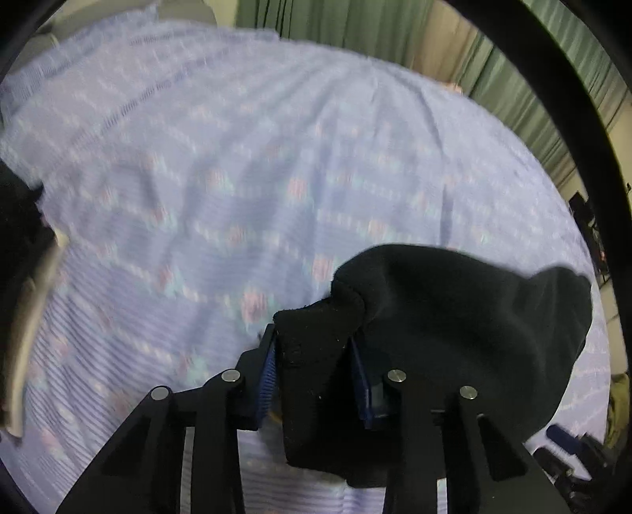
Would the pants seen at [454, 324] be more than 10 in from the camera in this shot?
no
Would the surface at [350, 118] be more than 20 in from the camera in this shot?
no
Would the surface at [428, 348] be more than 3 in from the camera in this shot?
yes
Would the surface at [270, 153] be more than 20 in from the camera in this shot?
no
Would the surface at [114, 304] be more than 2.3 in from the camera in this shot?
yes
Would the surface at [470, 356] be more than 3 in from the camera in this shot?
yes
